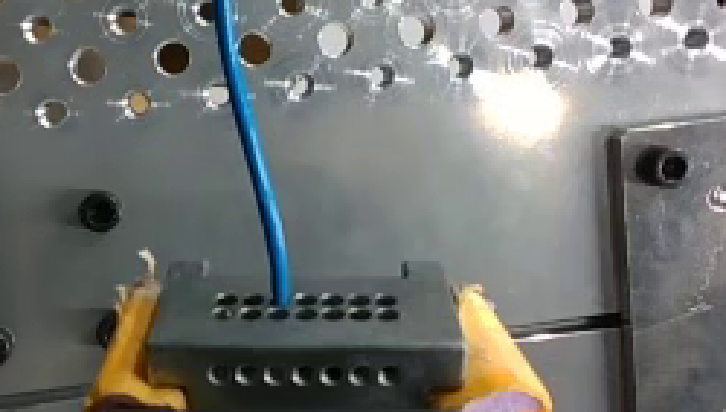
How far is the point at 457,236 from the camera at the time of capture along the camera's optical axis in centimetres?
22.5

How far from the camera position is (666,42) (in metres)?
0.23

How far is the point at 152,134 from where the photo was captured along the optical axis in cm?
20.8

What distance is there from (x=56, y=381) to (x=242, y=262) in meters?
0.06

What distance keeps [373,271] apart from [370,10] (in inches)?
2.56

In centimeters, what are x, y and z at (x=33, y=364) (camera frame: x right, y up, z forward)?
(-8.2, -3.9, 21.1)

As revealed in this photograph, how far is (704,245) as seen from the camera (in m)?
0.23

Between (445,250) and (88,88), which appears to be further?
(445,250)

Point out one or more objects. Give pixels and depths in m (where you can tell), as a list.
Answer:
- connector (306,317)
- black plate (707,309): 0.234 m
- blue cable (239,94)

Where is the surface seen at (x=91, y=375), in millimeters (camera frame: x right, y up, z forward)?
(-68, -43, 214)

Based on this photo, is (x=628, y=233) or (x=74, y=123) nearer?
(x=74, y=123)

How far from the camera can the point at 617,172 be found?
8.95 inches

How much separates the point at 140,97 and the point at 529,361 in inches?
4.76

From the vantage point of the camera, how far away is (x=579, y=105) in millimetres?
225

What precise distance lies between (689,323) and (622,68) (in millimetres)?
68

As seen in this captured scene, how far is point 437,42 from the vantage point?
0.22 meters

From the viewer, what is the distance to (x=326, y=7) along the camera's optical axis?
21.1 cm
